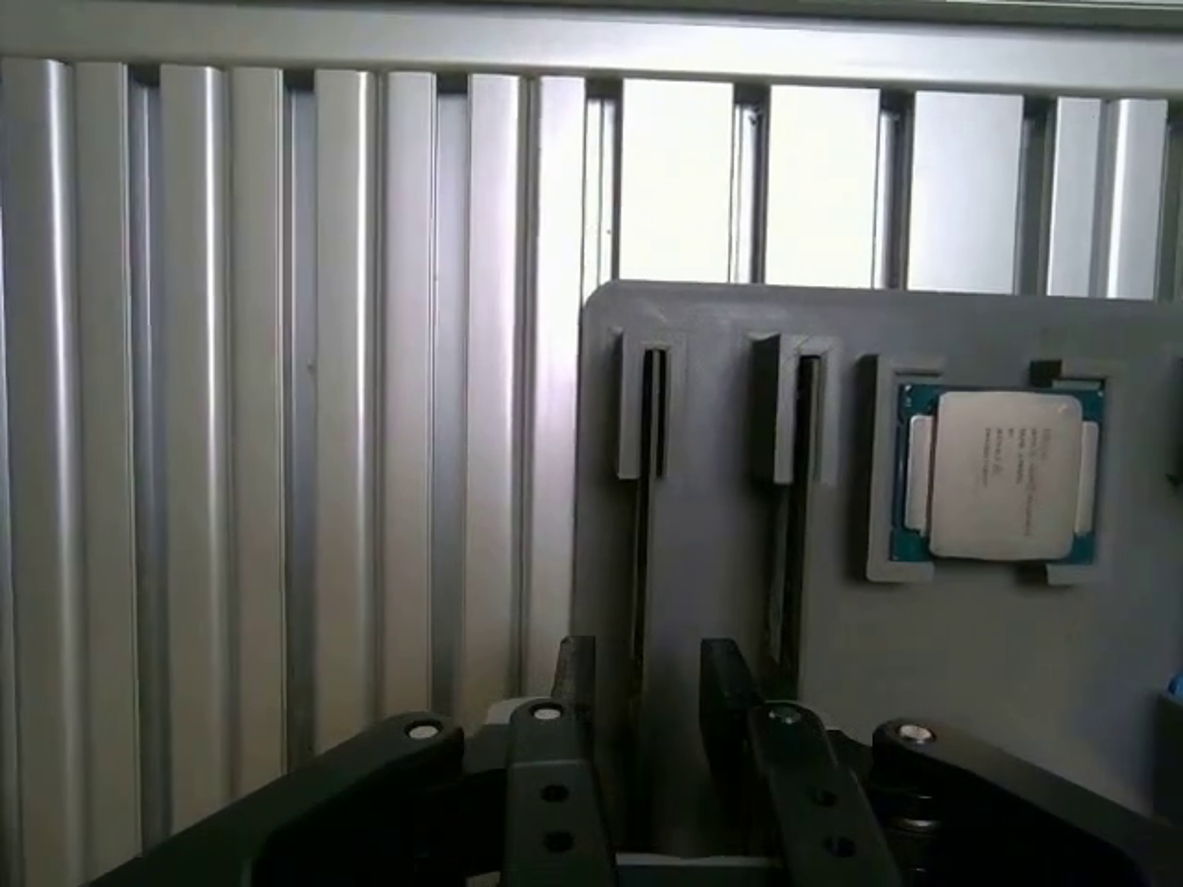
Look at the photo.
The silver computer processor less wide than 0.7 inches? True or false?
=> false
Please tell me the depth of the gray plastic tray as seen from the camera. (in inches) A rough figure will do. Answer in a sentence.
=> Its depth is about 8 inches.
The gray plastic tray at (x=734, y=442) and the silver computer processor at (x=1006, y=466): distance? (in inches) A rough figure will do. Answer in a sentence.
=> It's about 3 inches.
